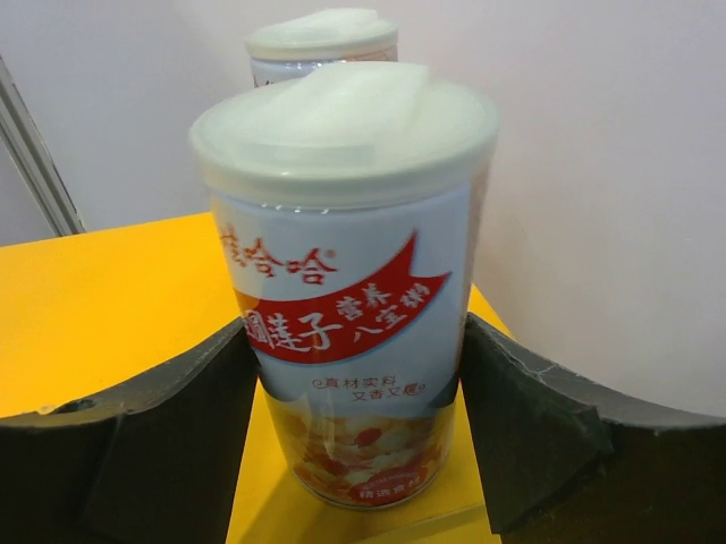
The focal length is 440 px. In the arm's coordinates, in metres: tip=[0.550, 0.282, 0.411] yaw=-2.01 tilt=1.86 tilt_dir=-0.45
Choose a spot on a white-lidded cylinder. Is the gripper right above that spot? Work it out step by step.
White-lidded cylinder: pixel (286, 50)
Going straight down, the gripper lands at: (361, 410)
Offset right in the image ≈ -0.025 m
Offset up in the image ≈ 0.075 m
Image right, in the arm's axes = (cos(yaw), sin(yaw)) = (cos(-2.01), sin(-2.01)) = (-0.425, -0.905)
Image up, in the arm's axes = (-sin(yaw), cos(yaw)) = (0.905, -0.425)
Move = offset right * image right + offset up * image up = -0.025 * (-0.425, -0.905) + 0.075 * (0.905, -0.425) = (0.079, -0.009) m
Goal = tip + move = (0.550, 0.282) + (0.079, -0.009) = (0.629, 0.273) m
Length of the move = sqrt(0.079^2 + (-0.009)^2) = 0.080 m
Lined up (within 0.02 m)? 0.080 >= 0.02, so no
